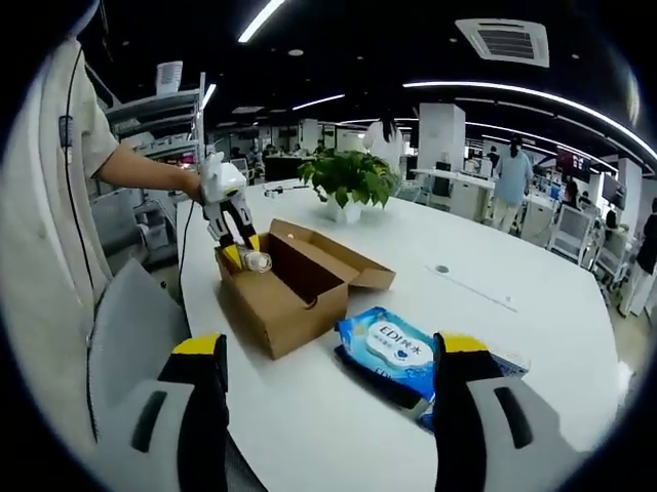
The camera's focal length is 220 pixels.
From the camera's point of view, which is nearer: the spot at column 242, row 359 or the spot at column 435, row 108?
the spot at column 242, row 359
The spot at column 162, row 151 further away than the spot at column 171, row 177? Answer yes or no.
yes
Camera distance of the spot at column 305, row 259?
43.4 cm
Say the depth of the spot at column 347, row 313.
40.6 cm
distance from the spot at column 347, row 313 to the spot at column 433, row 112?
603.0 cm
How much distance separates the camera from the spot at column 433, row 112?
446.3 cm
